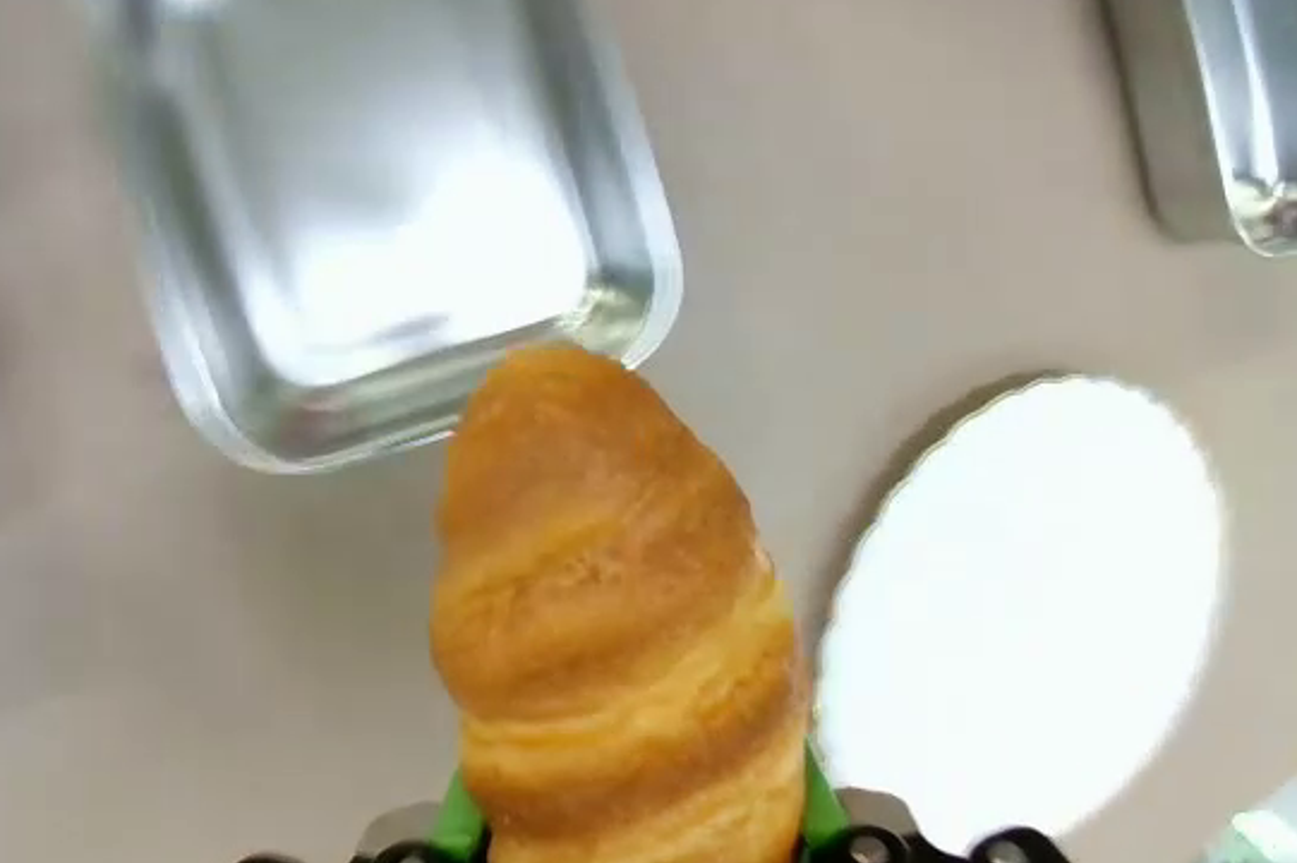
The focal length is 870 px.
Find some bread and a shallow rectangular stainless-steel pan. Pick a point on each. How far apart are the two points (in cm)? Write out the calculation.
Bread: pixel (617, 653), depth ~ 10.0 cm
Shallow rectangular stainless-steel pan: pixel (387, 166), depth ~ 24.4 cm
Difference in the image plane ~ 13.7 cm
Depth difference = 24.4 - 10.0 = 14.4 cm
Straight-line distance = sqrt(difference in the image plane**2 + depth difference**2) = sqrt(13.7**2 + 14.4**2) = 19.9 cm
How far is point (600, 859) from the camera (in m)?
0.100
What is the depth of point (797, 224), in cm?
27.3
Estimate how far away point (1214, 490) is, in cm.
33.9
